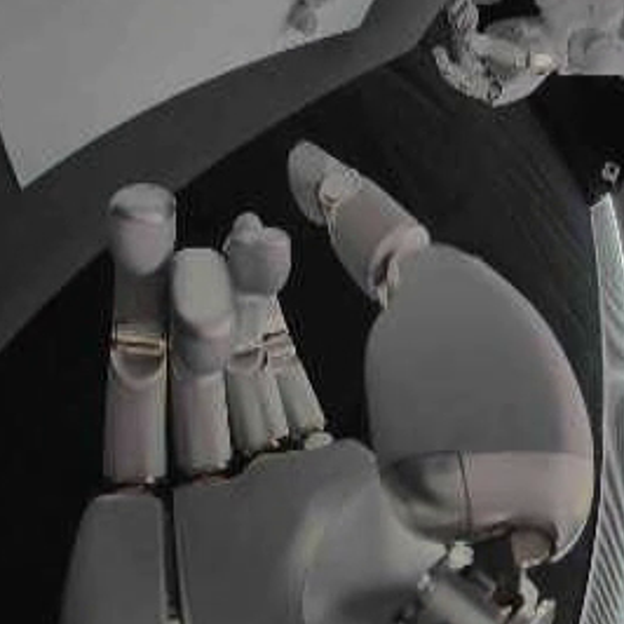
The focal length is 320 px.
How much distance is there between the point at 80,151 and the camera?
0.162 meters

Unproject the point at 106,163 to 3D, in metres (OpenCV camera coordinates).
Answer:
(-0.149, -0.081, 0.190)

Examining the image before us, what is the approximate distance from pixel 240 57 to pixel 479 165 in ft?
4.967

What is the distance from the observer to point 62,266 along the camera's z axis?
0.213 metres

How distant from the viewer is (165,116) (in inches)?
8.14

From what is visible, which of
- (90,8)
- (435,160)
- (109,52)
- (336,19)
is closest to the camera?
(90,8)

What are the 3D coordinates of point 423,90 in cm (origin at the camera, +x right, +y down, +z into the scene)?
(57.1, -90.8, 139.6)

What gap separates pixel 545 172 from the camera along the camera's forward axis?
1428 mm

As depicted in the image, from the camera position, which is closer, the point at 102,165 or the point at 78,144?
the point at 78,144

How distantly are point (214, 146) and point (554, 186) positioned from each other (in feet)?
6.220

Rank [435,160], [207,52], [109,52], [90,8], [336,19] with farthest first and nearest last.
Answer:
[435,160] > [336,19] > [207,52] > [109,52] > [90,8]

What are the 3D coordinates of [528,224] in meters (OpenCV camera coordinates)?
(1.101, -0.334, 1.344)

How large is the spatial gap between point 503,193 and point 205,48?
5.230 ft

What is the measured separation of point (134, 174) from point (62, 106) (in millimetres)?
106

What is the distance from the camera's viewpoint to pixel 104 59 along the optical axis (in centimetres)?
12.2

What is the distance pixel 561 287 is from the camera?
4.196 feet

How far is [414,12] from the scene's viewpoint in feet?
1.439

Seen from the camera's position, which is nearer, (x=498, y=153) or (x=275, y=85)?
(x=275, y=85)

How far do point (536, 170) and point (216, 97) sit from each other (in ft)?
6.052

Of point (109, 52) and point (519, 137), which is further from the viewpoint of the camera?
point (519, 137)

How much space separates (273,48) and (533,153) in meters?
1.859

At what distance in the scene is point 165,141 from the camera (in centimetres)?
22.7

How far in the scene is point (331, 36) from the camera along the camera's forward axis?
309mm
